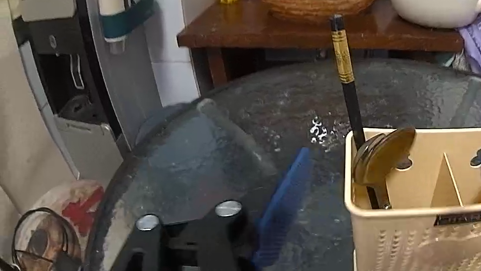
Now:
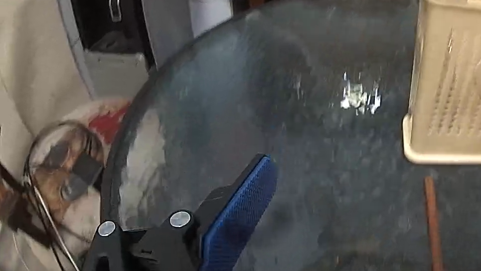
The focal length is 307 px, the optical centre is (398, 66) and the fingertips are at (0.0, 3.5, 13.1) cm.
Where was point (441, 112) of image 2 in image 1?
out of view
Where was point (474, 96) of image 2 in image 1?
[418, 261]
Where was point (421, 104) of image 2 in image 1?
[362, 268]
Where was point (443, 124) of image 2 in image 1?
out of view
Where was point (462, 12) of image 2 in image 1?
[390, 219]
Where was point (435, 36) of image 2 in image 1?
[363, 236]
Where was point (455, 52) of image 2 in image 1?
[389, 242]
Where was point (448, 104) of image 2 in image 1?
[391, 267]
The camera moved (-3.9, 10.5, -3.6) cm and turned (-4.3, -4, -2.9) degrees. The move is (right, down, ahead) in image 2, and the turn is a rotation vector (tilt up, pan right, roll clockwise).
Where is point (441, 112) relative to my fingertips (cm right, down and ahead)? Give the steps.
Match in image 1: out of view, so can't triangulate
Depth by eye ≈ 24.3 cm
Right of the camera = (x - centre x) × depth / focal length = (441 - 398) × 24.3 / 307 = 3.4 cm
Down from the camera = (y - centre y) × depth / focal length = (112 - 66) × 24.3 / 307 = 3.6 cm
From the fingertips = (right, down, depth) - fingertips = (3.4, 3.6, 24.3) - (0.0, 3.5, 13.1) = (3.4, 0.1, 11.2) cm
If I closed now, would that point be between the fingertips? no
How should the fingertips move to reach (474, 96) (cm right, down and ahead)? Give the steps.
Match in image 1: (418, 261)
Lens distortion: too large to triangulate
Depth by eye ≈ 23.2 cm
Right of the camera ≈ 5.9 cm
Down from the camera ≈ 2.3 cm
From the fingertips = (right, down, depth) - fingertips = (5.9, 2.3, 23.2) - (0.0, 3.5, 13.1) = (5.9, -1.2, 10.1) cm
If I closed now, would that point be between the fingertips? no
